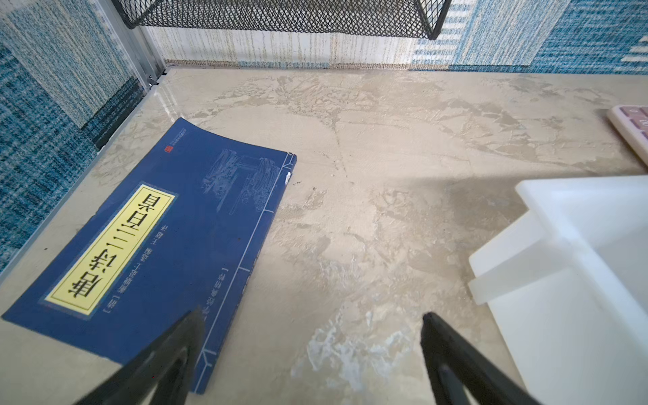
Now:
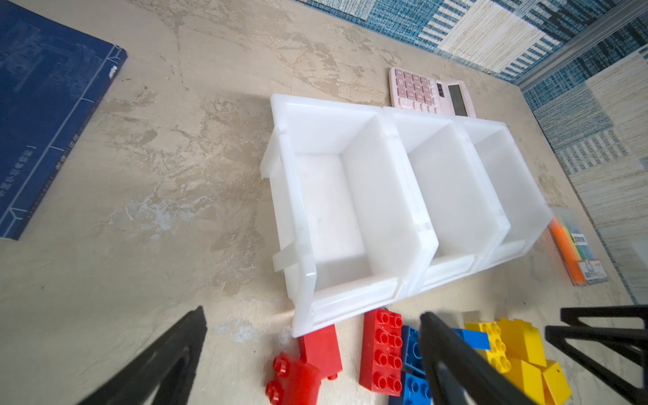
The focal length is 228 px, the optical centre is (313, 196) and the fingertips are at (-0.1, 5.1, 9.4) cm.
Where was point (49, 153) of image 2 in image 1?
[238, 275]
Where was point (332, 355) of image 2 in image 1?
out of view
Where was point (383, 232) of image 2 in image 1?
out of view
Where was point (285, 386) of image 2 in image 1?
out of view
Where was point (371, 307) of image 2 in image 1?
out of view
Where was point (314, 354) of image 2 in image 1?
out of view
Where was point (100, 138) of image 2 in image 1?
[277, 251]
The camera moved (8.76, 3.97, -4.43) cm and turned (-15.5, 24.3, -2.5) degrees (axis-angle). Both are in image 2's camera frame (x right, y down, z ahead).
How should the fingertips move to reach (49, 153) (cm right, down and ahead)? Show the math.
Match in image 1: (238, 275)
Lens distortion: small, but non-square pixels can throw off triangulation
Depth by eye ≈ 17.8 cm
Right of the camera ≈ -20.8 cm
Down from the camera ≈ -3.2 cm
Offset = (right, down, depth) − fingertips = (-20.8, -3.2, 17.8) − (-0.1, 5.1, 9.4) = (-20.7, -8.3, 8.4) cm
Is that point where the fingertips would close? no
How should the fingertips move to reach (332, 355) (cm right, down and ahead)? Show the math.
Match in image 1: out of view, so can't triangulate
Depth by eye ≈ 19.9 cm
Right of the camera ≈ 1.7 cm
Down from the camera ≈ 13.0 cm
Offset = (right, down, depth) − fingertips = (1.7, 13.0, 19.9) − (-0.1, 5.1, 9.4) = (1.8, 7.9, 10.5) cm
Is that point where the fingertips would close? no
